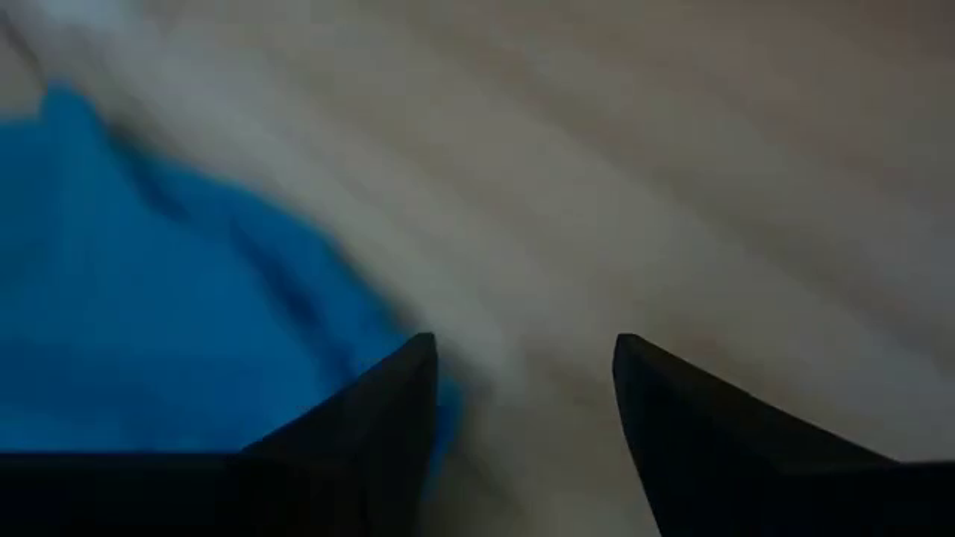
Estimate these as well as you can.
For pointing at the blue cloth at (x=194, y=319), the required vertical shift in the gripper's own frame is down.
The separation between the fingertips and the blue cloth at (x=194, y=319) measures 14.2 cm.
